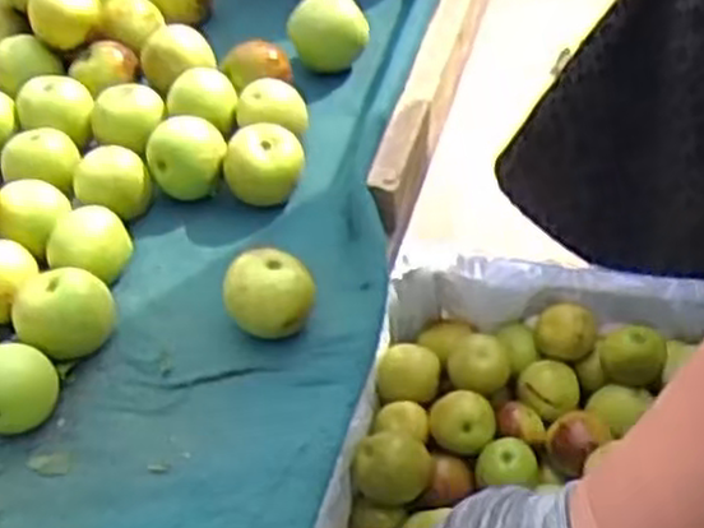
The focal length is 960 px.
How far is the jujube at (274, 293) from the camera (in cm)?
38.7
